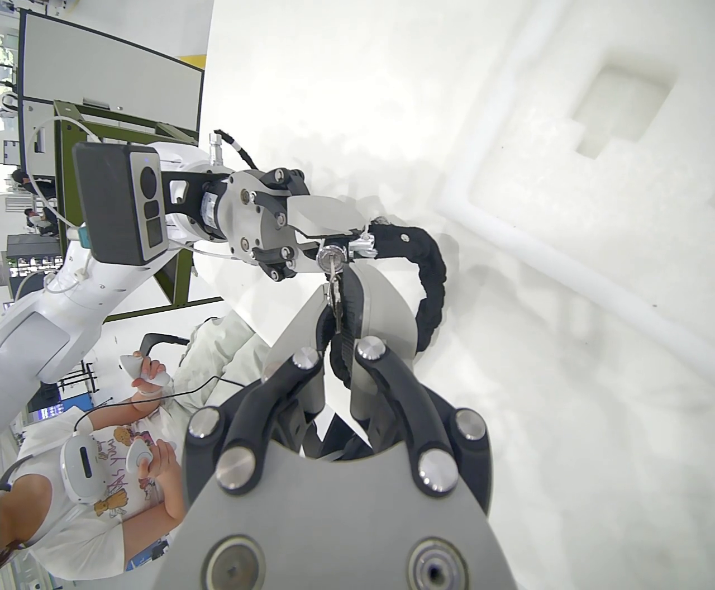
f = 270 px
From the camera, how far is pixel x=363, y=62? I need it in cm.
Roughly 26.3 centimeters
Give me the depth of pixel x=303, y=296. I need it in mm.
Roughly 388 millimeters
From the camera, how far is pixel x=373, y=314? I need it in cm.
Roughly 10.4 centimeters
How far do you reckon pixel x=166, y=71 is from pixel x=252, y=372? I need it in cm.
Roughly 161.5 centimeters
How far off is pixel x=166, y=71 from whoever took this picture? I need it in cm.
Roughly 129.7 centimeters
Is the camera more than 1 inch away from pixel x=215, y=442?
Yes
